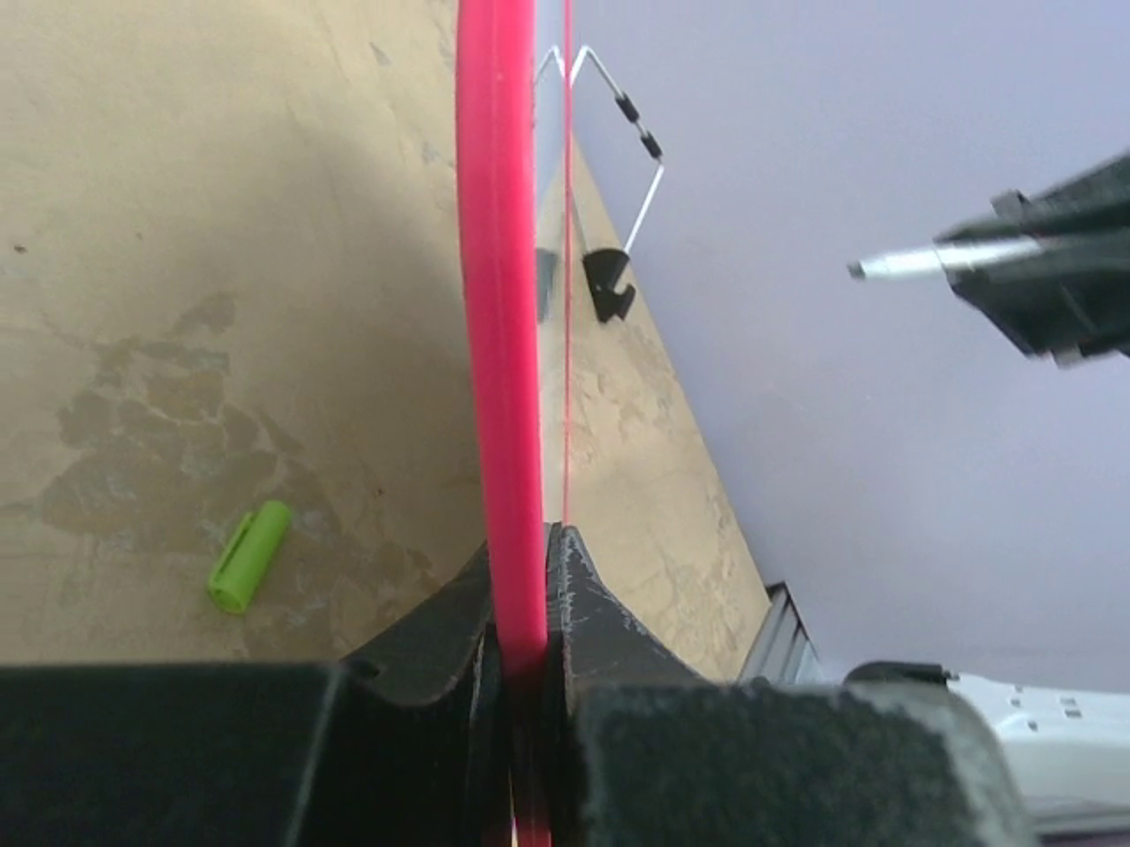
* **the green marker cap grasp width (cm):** 1.5
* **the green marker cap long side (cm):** 4.2
